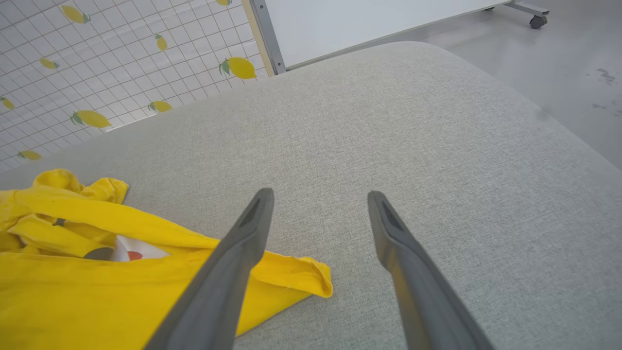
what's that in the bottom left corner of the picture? some bright yellow fabric
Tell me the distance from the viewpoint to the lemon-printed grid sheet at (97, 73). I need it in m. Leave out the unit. 0.753
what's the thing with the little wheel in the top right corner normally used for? it's a wheeled base, used for rolling whatever stands on it around.
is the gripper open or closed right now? it's open
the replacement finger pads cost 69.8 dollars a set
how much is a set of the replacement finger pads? 69.8 dollars
